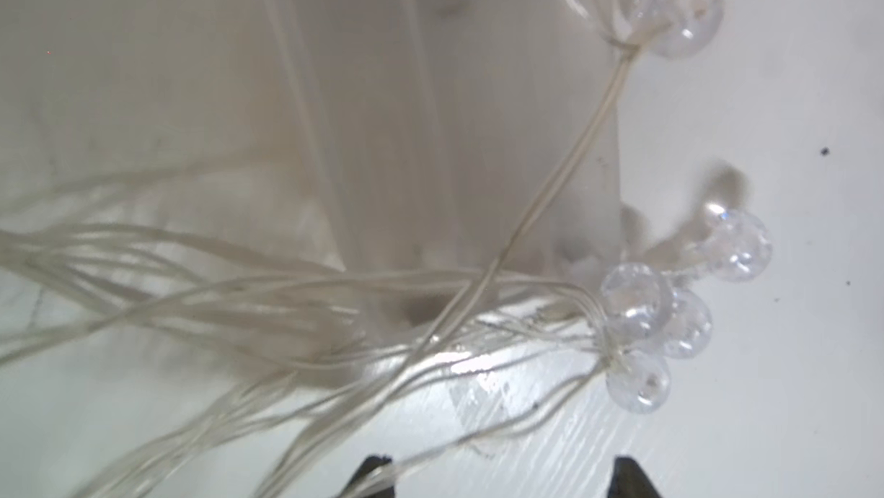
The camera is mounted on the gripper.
Looking at the gripper, is the small bulb at column 641, row 381 off to its left or its right?
right
what's the forward distance to the small bulb at column 641, row 381 from the fingertips along the gripper's axis
No need to be exact.
around 4 cm
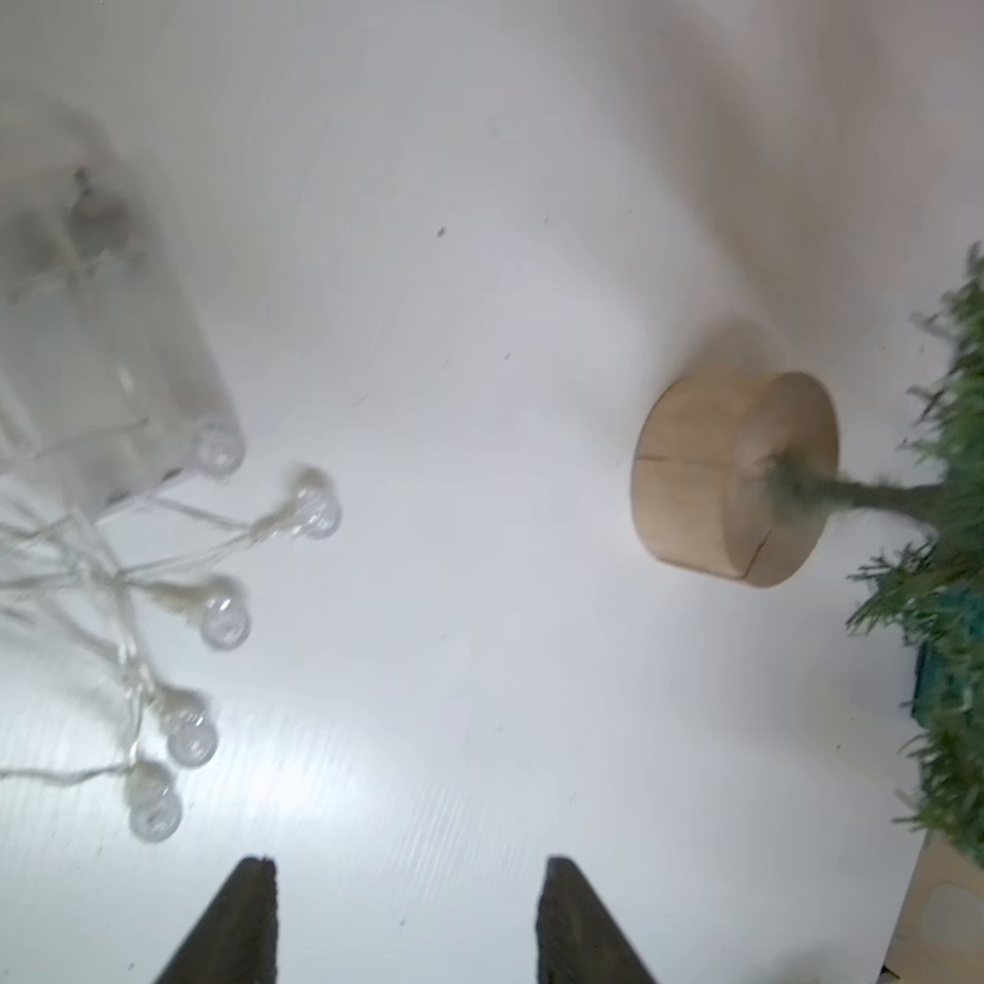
Looking at the gripper, is the small bulb at column 153, row 817 off to its left or its right?
left
what's the forward distance to the small bulb at column 153, row 817 from the fingertips along the gripper's axis
No need to be exact.
around 9 cm
